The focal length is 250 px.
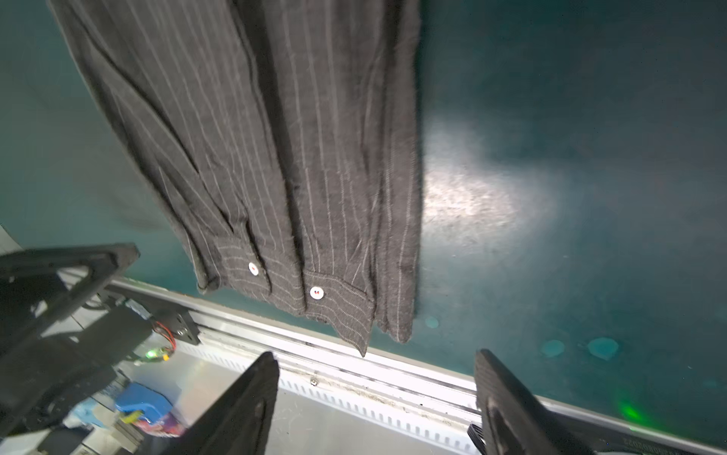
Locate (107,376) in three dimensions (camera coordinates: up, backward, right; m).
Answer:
(-0.184, -0.321, -0.329)

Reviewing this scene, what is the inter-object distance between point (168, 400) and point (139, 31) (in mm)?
807

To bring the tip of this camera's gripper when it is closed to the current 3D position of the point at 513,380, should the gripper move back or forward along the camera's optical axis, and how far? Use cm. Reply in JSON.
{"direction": "back", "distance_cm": 2.0}

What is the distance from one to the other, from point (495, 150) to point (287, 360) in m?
0.332

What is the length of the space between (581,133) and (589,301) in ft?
0.331

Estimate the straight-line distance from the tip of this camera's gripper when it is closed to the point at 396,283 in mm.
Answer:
93

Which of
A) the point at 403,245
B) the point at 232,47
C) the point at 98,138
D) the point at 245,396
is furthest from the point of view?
the point at 98,138

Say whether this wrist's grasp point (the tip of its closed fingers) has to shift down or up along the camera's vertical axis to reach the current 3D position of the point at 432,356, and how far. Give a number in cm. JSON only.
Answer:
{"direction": "down", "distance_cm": 6.5}

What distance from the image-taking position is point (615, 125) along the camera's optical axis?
0.376ft

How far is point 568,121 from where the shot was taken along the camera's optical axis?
0.392 feet

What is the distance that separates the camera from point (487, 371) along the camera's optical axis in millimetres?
83

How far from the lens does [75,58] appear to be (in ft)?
0.574

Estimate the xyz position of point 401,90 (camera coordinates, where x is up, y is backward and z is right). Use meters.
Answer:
(0.062, -0.130, 0.017)

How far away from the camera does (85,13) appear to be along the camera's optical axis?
0.159 m

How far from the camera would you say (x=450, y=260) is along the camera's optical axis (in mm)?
178

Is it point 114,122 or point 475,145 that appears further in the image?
point 114,122

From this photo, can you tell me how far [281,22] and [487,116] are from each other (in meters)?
0.111

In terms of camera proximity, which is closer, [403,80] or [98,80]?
[403,80]

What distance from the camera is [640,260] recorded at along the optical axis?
13.8 cm

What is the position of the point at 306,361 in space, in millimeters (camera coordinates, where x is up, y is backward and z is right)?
(-164, -318, -77)

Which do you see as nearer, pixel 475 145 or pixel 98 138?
pixel 475 145

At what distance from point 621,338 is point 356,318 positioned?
17.9 cm

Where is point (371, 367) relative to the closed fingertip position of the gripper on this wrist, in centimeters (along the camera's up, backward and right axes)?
(-9.6, -17.9, 0.5)

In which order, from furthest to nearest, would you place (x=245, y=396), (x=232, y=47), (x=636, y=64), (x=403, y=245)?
(x=403, y=245)
(x=232, y=47)
(x=636, y=64)
(x=245, y=396)

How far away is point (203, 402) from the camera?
0.554 m

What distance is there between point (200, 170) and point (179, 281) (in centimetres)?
20.5

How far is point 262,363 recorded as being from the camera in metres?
0.085
